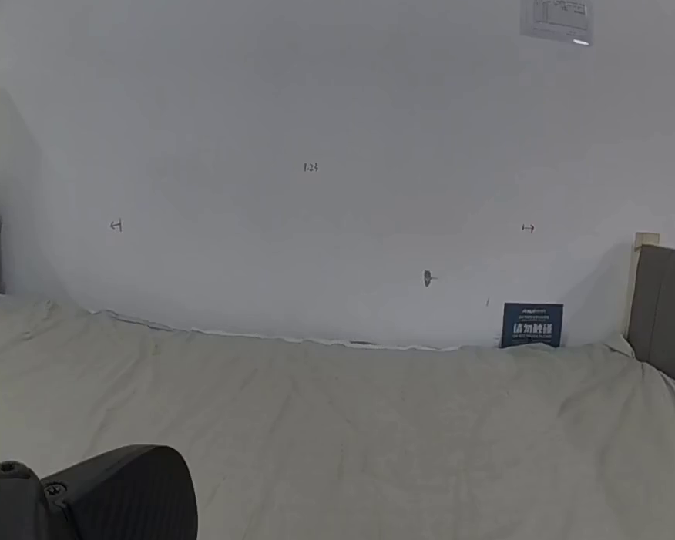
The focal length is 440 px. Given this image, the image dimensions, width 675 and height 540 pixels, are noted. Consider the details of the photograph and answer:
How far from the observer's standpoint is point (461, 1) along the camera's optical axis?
1.04 m

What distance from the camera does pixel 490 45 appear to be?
105.1cm

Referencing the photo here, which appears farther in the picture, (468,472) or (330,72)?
(330,72)

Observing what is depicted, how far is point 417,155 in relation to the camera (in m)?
1.14

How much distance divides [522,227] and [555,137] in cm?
27.5

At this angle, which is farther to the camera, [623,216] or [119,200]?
[119,200]

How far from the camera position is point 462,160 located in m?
1.12

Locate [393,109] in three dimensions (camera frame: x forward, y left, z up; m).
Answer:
(1.124, -0.140, 0.432)

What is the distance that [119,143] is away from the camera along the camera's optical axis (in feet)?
4.17

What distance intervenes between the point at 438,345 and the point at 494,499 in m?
0.72

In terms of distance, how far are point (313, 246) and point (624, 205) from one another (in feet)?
2.98

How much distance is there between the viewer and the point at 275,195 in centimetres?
121.4

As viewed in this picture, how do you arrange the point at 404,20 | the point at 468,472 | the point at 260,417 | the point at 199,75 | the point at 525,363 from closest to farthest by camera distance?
1. the point at 468,472
2. the point at 260,417
3. the point at 525,363
4. the point at 404,20
5. the point at 199,75

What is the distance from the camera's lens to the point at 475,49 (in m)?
1.06

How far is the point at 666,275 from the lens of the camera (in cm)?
84.0

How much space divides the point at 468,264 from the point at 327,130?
1.752ft

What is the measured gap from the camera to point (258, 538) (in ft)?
1.47

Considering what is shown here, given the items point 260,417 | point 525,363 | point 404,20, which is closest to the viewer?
point 260,417

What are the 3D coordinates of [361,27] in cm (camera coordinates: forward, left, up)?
(109.9, -4.0, 67.1)

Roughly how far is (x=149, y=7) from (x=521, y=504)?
5.200 ft

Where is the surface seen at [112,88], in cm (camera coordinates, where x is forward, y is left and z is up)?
(125.0, 76.3, 55.5)

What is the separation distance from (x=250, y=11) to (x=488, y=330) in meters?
1.16

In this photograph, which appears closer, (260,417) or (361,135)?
(260,417)
